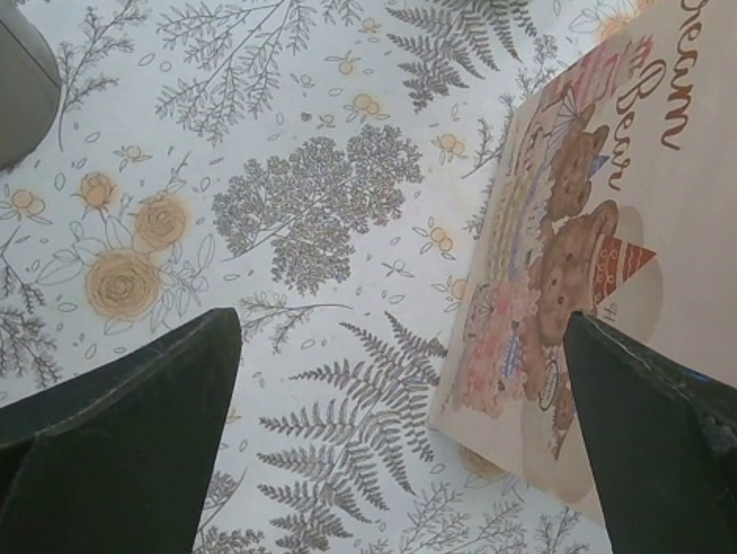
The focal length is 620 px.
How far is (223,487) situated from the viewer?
1.167ft

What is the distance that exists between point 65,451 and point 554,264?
8.40 inches

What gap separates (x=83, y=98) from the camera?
1.177 feet

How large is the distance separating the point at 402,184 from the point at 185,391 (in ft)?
0.926

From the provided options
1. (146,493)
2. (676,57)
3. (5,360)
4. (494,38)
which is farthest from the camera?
(494,38)

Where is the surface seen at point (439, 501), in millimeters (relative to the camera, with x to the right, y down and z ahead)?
(44, 135, 374)

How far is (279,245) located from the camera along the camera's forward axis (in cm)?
37.0

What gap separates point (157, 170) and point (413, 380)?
0.195 metres

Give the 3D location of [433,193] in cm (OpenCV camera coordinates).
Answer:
(4.2, -5.3, 38.7)

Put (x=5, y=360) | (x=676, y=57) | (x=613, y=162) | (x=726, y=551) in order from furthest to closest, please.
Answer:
1. (x=5, y=360)
2. (x=613, y=162)
3. (x=676, y=57)
4. (x=726, y=551)

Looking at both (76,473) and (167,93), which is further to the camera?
(167,93)

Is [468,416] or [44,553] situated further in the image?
[468,416]

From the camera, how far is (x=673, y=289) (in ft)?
0.574

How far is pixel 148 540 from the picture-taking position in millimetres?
104

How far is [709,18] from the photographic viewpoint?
0.198 m

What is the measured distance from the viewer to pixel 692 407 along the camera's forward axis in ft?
0.280

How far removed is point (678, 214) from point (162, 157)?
286 millimetres

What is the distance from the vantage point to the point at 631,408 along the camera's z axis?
10.6 cm

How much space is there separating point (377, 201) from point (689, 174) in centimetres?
22.0

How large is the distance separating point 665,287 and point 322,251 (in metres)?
0.228

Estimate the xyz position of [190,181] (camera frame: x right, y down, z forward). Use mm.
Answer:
(-103, -56, 365)

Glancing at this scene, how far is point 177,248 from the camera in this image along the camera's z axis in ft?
1.184

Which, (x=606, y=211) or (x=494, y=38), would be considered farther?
(x=494, y=38)
